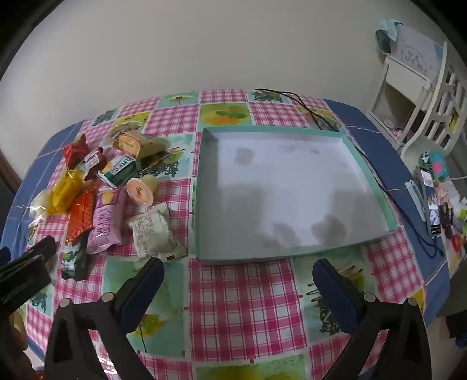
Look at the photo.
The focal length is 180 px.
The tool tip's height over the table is 74 millimeters.
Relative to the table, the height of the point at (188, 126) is 29 millimeters.
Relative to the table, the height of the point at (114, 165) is 38 millimeters.
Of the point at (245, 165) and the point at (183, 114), the point at (245, 165) is lower.
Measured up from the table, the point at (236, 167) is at 16 millimeters.
